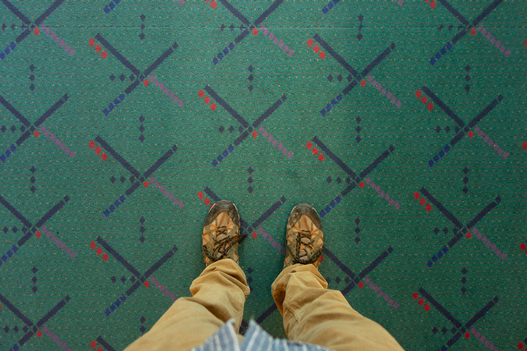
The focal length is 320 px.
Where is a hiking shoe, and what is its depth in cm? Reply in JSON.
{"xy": [221, 232], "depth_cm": 96.2}
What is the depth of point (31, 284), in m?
0.981
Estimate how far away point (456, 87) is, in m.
0.998
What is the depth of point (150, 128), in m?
0.998
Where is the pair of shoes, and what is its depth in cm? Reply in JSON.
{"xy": [231, 237], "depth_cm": 97.3}
